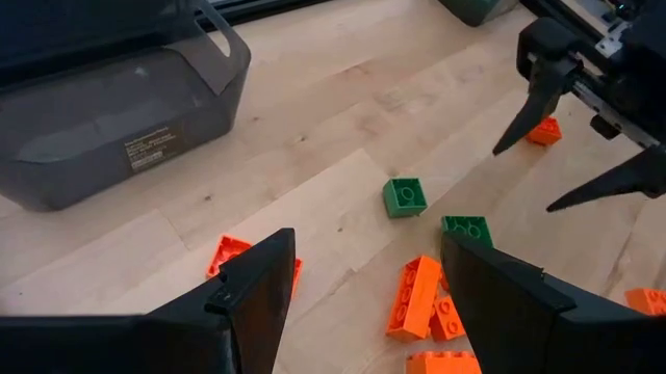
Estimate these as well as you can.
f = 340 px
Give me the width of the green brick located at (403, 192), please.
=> Somewhere near 4.0 cm.
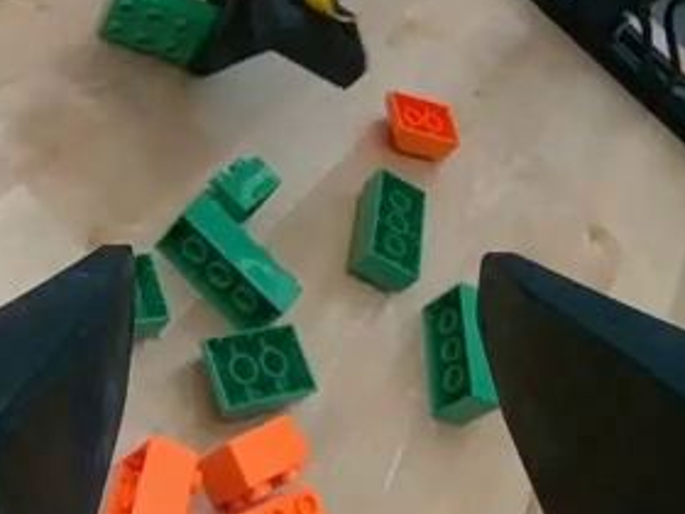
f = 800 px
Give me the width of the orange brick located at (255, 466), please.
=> Somewhere near 2.6 cm.
